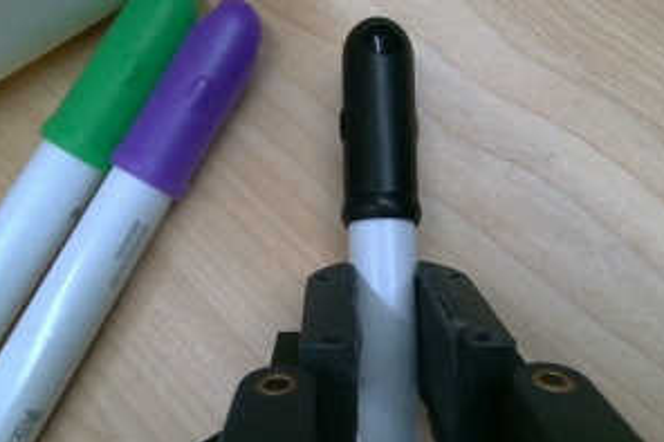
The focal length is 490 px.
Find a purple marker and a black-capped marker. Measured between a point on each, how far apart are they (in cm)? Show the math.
Purple marker: at (108, 241), depth ≈ 10.3 cm
Black-capped marker: at (382, 169), depth ≈ 8.5 cm
Difference across the image ≈ 5.8 cm
Depth difference = 10.3 − 8.5 = 1.8 cm
Total distance = √(difference across the image² + depth difference²) = √(5.8² + 1.8²) = 6.1 cm
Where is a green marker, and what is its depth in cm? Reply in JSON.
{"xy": [37, 212], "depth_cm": 10.5}
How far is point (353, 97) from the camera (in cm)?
8.8
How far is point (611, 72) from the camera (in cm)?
11.6
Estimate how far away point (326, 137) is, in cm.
11.7
